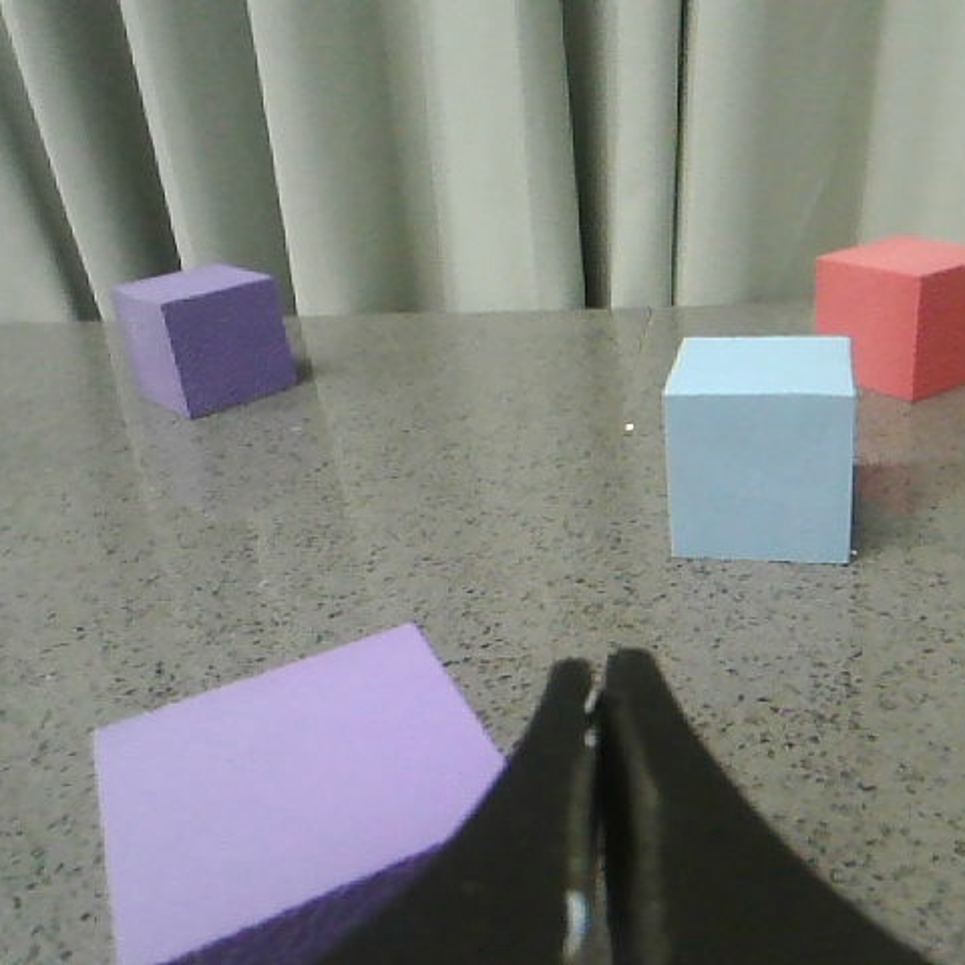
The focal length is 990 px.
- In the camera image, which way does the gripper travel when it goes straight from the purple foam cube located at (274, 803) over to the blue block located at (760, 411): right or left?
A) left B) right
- B)
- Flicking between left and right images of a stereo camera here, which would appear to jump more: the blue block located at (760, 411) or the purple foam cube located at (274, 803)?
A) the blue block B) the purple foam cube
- B)
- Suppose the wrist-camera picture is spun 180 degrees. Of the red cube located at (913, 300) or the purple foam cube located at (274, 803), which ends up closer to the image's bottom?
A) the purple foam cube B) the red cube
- B)
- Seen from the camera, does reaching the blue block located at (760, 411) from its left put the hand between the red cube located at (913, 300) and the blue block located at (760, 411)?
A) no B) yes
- A)
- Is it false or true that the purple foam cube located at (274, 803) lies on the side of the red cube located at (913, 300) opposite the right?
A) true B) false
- A)
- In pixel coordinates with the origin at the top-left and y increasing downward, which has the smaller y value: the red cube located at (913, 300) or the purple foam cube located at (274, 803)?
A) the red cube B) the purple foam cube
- A)
